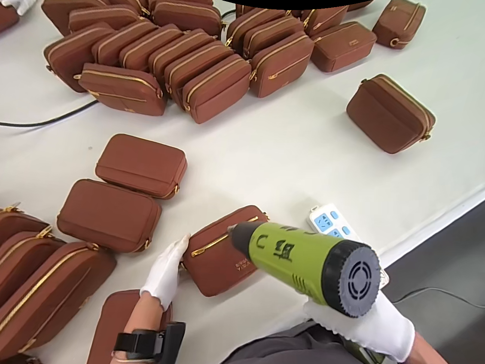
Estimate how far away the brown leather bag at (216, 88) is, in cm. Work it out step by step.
Edges: (184, 110), (251, 67)
Physical size ~ 21.2 cm
Size in the image = sqrt((251 - 184)**2 + (110 - 67)**2) = 80 px
Focal length ~ 220 px
Distance = focal length * physical size / size in the image = 220 * 21.2 / 80 = 58.3 cm
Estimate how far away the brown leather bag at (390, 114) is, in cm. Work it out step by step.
Edges: (361, 81), (428, 139)
Physical size ~ 23.2 cm
Size in the image = sqrt((428 - 361)**2 + (139 - 81)**2) = 89 px
Distance = focal length * physical size / size in the image = 220 * 23.2 / 89 = 57.3 cm
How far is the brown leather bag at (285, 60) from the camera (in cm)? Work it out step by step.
Edges: (250, 81), (314, 46)
Physical size ~ 20.8 cm
Size in the image = sqrt((314 - 250)**2 + (81 - 46)**2) = 73 px
Distance = focal length * physical size / size in the image = 220 * 20.8 / 73 = 62.7 cm
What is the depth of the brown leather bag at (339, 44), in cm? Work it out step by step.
Edges: (310, 59), (374, 33)
Physical size ~ 21.9 cm
Size in the image = sqrt((374 - 310)**2 + (59 - 33)**2) = 69 px
Distance = focal length * physical size / size in the image = 220 * 21.9 / 69 = 69.8 cm
